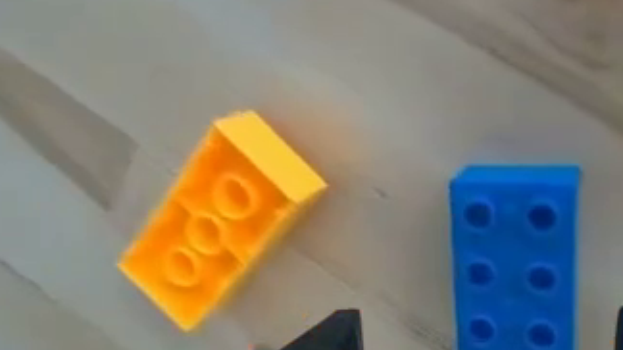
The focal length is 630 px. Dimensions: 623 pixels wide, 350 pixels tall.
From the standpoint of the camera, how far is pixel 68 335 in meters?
0.262

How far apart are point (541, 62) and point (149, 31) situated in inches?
4.74

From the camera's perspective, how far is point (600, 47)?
148 mm

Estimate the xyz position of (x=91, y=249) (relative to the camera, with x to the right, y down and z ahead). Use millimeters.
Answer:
(-78, 28, 245)

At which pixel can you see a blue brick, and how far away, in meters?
[512,281], 0.150 meters

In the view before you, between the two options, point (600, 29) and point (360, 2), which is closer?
point (600, 29)

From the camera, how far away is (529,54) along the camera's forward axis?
15.7cm

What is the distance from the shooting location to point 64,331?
26.3 cm

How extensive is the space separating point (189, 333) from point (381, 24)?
13.2 cm

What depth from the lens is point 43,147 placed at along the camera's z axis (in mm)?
241

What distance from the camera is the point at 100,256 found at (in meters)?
0.243

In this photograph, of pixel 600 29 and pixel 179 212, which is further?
pixel 179 212

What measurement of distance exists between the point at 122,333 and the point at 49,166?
0.066m

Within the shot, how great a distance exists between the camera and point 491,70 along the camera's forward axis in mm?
162

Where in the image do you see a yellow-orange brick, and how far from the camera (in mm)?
(220, 220), 185 mm

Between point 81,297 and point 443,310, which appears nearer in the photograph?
point 443,310

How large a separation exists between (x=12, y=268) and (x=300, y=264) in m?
0.127

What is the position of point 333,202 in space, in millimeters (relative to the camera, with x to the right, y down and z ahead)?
(8, 9, 194)

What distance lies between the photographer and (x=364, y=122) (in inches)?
7.18
